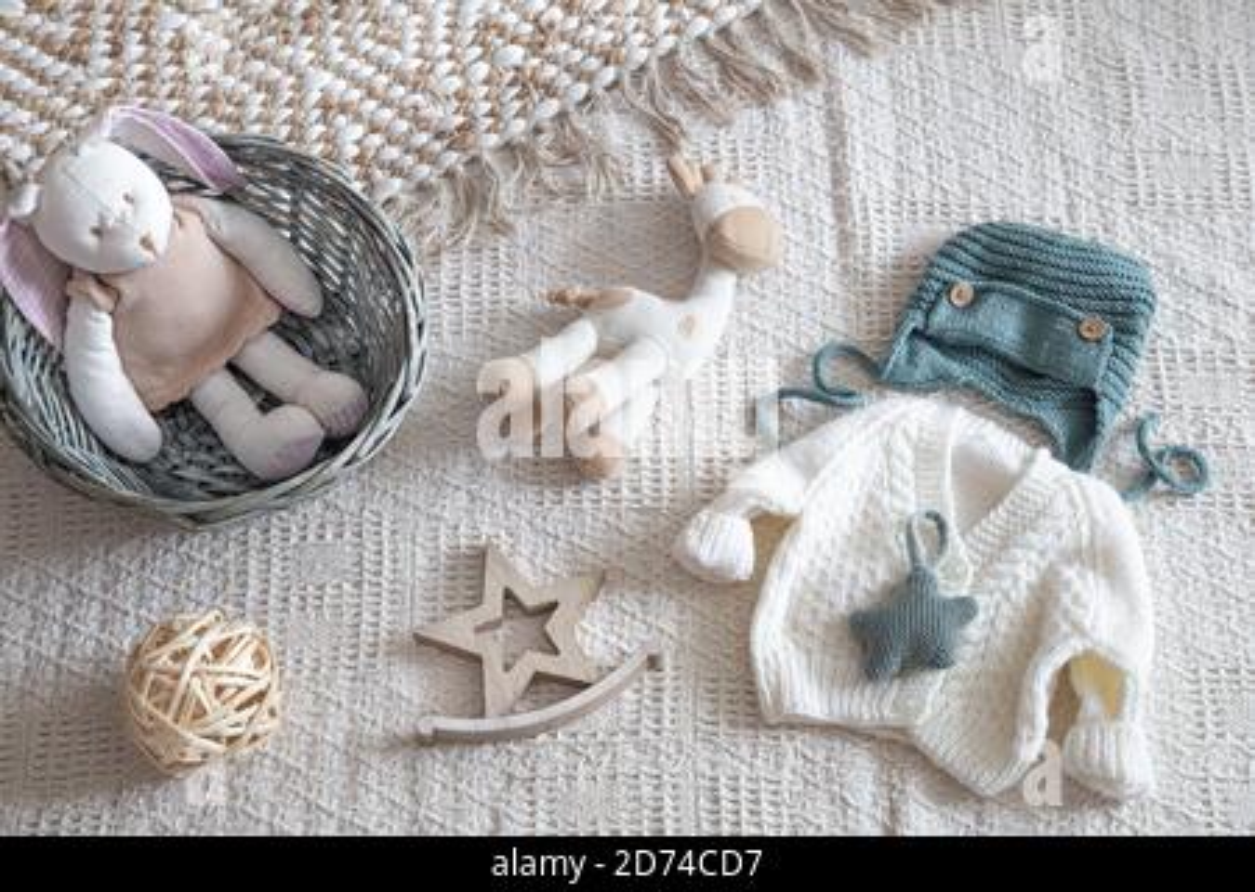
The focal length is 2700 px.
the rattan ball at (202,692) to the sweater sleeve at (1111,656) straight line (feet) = 2
